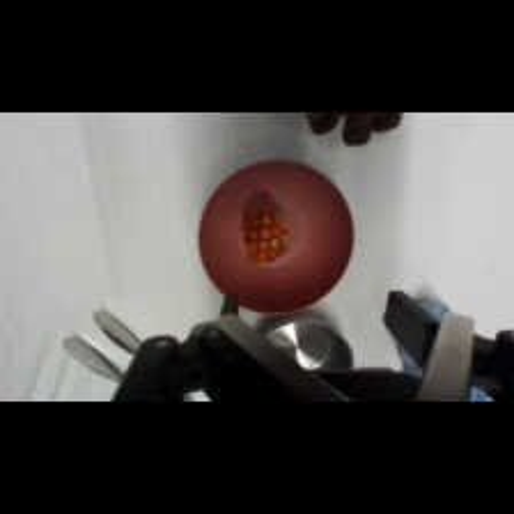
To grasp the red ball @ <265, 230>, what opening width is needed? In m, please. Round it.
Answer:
0.06 meters
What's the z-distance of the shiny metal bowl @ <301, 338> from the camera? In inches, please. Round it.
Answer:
16 inches
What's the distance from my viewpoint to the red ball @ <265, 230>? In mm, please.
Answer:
352 millimeters
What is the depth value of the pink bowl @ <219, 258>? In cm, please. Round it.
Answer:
34 centimeters
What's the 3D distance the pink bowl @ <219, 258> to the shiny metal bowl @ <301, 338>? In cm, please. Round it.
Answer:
17 centimeters
